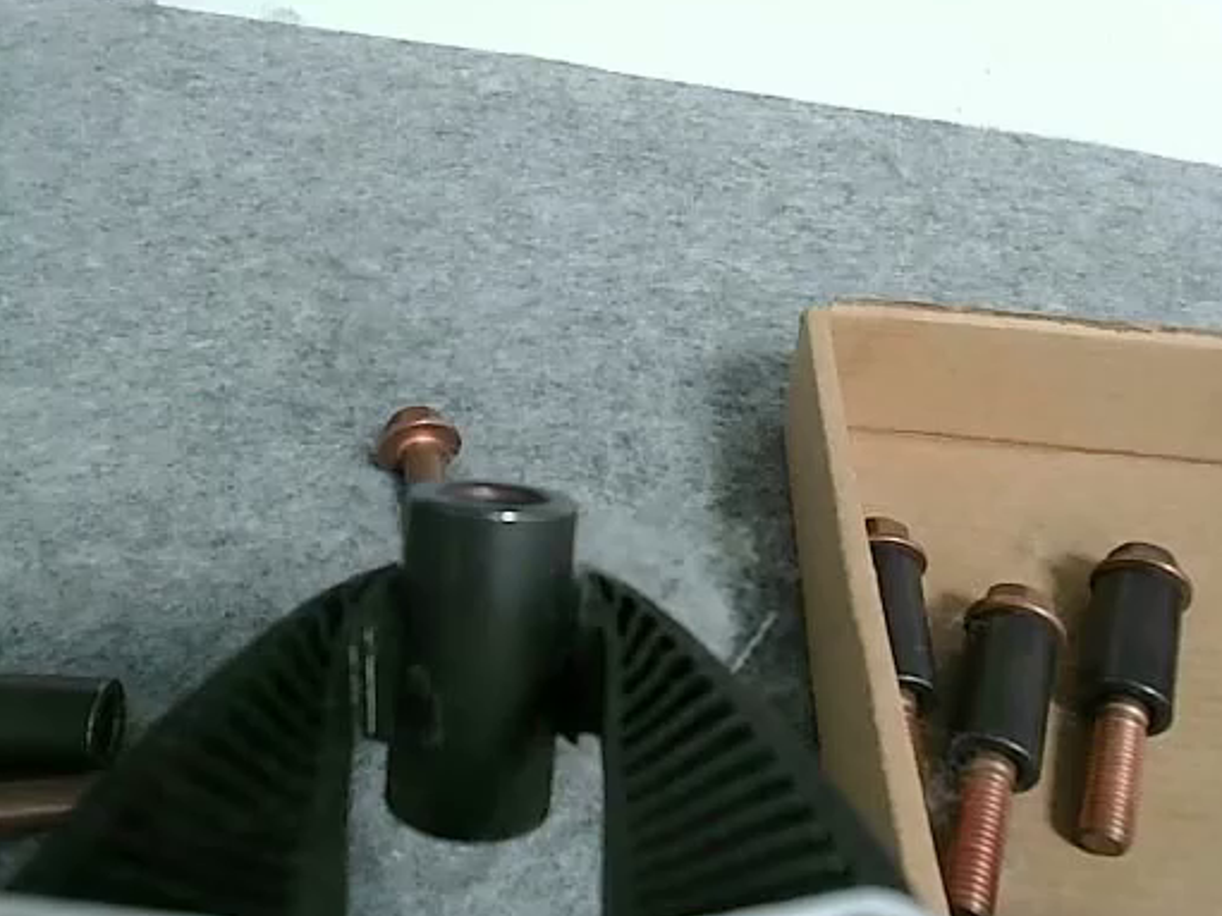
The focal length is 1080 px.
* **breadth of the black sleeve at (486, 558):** 2.4 cm.
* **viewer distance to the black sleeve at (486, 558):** 11.6 cm.
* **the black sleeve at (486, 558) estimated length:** 4.0 cm.
